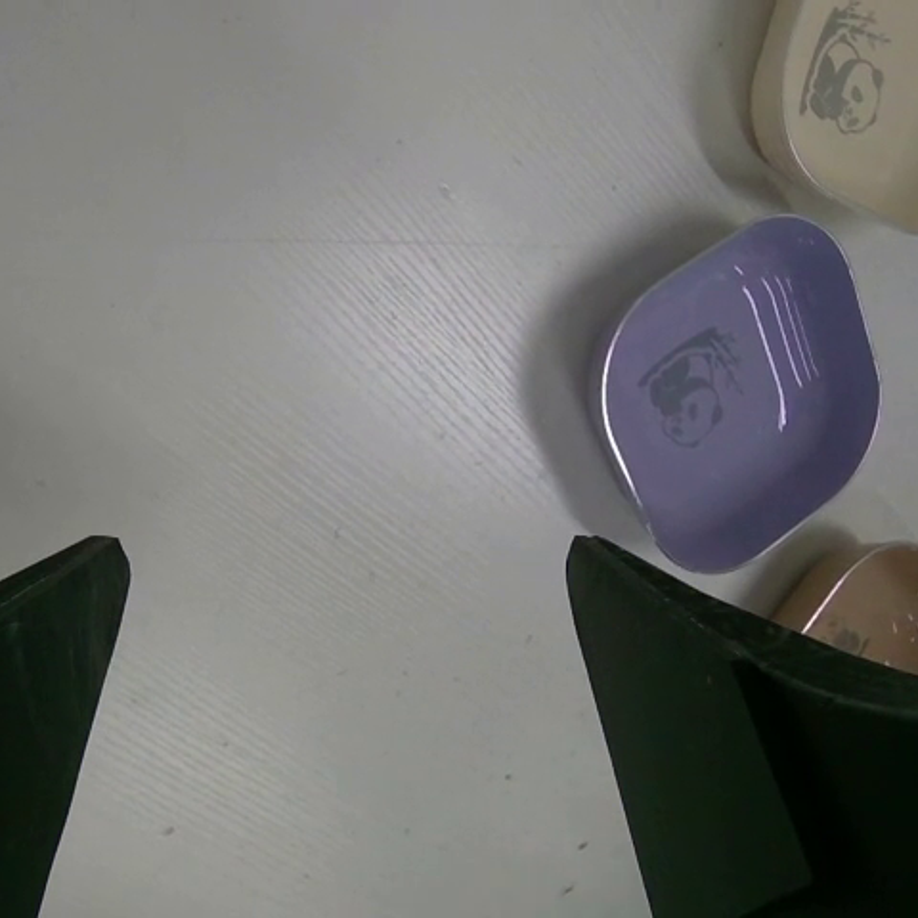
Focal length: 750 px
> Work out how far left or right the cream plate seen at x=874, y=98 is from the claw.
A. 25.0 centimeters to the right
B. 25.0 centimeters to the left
A
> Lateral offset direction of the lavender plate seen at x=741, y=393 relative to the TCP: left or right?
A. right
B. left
A
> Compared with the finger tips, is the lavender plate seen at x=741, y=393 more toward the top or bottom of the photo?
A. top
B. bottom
A
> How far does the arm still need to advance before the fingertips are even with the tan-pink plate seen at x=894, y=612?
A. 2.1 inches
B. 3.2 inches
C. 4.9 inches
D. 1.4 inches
C
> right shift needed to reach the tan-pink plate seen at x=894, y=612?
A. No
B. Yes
B
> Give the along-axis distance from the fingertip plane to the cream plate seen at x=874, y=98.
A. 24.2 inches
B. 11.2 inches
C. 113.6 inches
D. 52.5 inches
B
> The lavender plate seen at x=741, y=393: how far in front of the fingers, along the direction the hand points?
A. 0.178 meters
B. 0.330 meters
A
